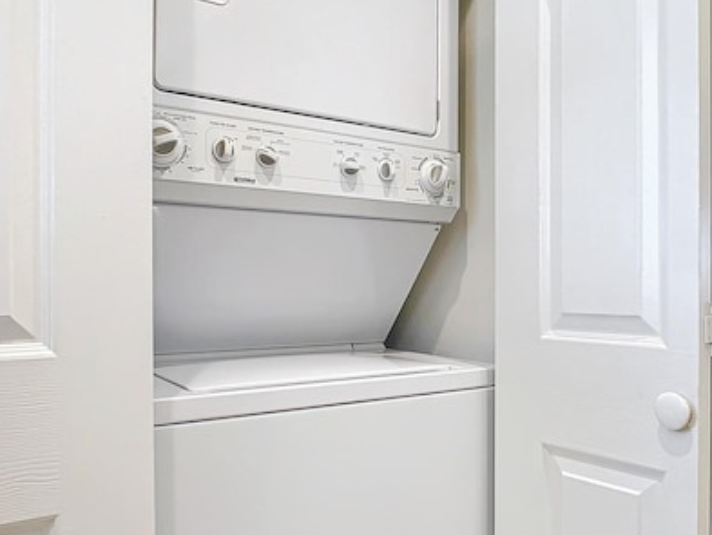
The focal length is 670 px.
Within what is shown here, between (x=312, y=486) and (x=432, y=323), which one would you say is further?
(x=432, y=323)

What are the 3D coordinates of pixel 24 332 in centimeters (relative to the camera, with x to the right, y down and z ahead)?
(-42, 8, 87)

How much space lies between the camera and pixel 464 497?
1.39 metres

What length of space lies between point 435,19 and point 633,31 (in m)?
0.53

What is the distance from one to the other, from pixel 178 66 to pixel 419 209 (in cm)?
60

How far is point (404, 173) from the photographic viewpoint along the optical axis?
150cm

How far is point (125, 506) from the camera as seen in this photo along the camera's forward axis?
3.02 ft

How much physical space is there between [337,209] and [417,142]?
0.25 metres

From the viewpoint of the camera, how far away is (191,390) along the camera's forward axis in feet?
3.67

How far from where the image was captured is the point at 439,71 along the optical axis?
157cm

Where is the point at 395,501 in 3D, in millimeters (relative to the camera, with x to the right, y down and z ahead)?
(79, 458, 1285)

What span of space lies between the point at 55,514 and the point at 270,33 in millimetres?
929

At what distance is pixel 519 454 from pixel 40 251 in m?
0.95

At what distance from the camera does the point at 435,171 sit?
153 cm

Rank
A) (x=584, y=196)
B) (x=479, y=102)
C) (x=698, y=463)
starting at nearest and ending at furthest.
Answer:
1. (x=698, y=463)
2. (x=584, y=196)
3. (x=479, y=102)

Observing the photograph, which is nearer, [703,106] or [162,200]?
[703,106]

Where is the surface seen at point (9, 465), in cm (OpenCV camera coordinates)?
(-43, 25, 84)

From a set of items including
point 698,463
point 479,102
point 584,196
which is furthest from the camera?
point 479,102

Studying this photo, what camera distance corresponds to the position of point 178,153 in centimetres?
122

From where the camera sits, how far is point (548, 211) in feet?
4.22

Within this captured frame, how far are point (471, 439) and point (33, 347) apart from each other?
0.89m

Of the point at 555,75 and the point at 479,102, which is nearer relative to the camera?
the point at 555,75

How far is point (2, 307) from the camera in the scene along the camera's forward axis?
2.80 ft
